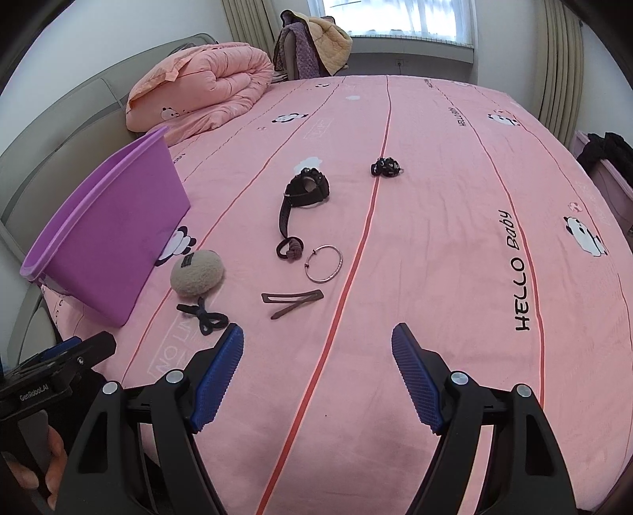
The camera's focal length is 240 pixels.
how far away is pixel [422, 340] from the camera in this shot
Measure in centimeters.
About 21.6 cm.
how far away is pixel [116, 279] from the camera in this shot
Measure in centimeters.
About 27.2 cm.
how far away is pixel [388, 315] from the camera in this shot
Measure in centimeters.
About 24.0 cm.
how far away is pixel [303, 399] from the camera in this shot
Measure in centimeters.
About 20.2 cm.
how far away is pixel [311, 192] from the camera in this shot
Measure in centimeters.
About 35.5 cm.
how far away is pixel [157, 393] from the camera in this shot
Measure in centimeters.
About 6.1 cm.
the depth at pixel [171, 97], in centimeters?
About 70.6 cm.
